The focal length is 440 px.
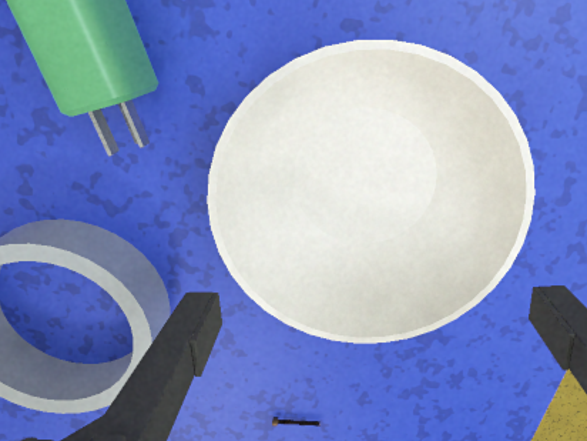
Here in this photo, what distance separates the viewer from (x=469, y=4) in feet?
0.53

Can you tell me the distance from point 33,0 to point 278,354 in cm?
18.7

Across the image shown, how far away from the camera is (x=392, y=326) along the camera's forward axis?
18.7 centimetres

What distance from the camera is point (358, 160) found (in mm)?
189

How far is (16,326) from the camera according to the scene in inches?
9.70

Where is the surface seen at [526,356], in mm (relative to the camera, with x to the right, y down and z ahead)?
(127, 73, 231)

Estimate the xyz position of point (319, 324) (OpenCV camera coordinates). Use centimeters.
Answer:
(1.2, 4.3, 18.7)

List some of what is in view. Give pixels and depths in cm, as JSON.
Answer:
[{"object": "bolt", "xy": [292, 423], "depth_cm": 25.8}, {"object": "bowl", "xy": [371, 191], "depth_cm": 19.5}, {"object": "charger", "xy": [81, 39], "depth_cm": 14.6}]

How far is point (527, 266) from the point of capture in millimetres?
209

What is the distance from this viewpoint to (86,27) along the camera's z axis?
0.14m

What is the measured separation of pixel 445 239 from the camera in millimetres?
191

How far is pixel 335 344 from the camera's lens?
0.24m
